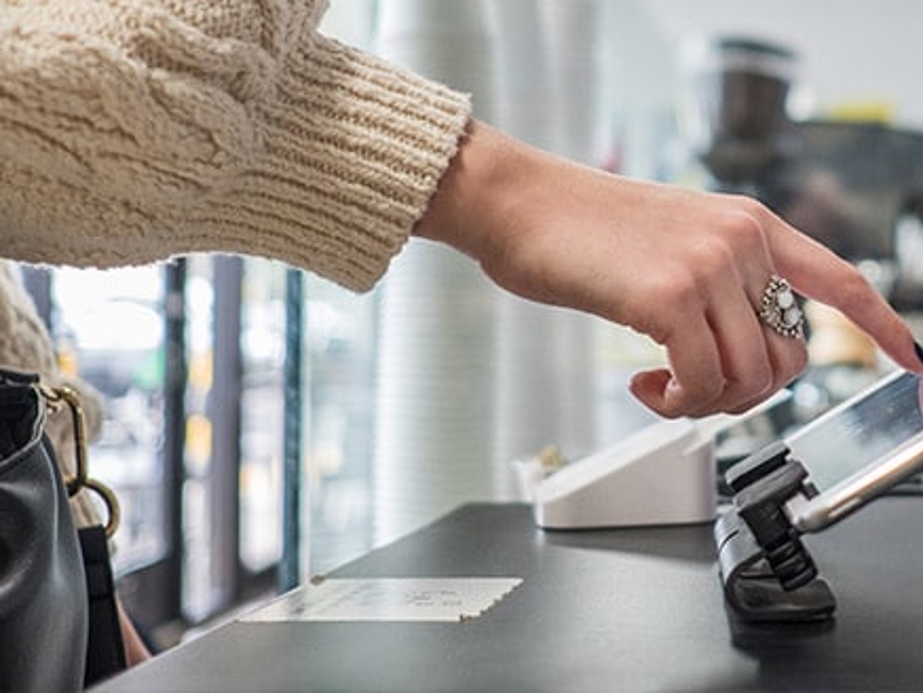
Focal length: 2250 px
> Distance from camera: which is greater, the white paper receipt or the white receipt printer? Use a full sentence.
Between the white paper receipt and the white receipt printer, the one lying at greater depth is the white receipt printer.
